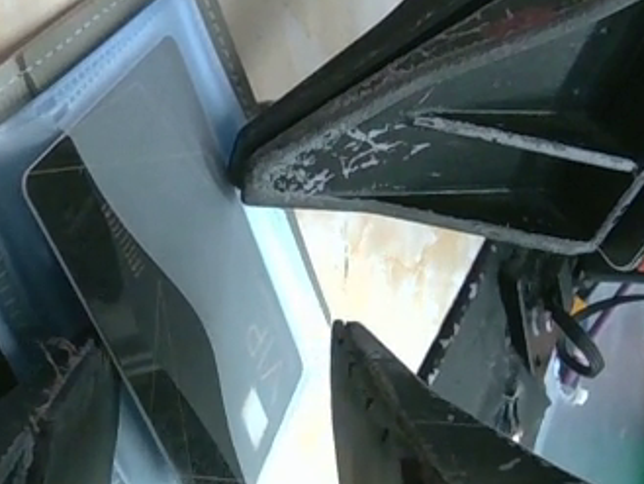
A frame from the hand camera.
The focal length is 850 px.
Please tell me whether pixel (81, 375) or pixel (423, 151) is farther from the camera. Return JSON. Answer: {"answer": "pixel (423, 151)"}
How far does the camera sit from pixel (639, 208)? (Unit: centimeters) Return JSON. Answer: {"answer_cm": 18.7}
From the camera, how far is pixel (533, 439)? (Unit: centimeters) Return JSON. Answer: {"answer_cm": 41.6}
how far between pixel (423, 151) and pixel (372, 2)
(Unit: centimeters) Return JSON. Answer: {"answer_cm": 9.9}
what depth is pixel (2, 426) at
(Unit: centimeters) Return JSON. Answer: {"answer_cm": 9.4}
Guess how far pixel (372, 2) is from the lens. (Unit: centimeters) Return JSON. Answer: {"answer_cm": 25.8}
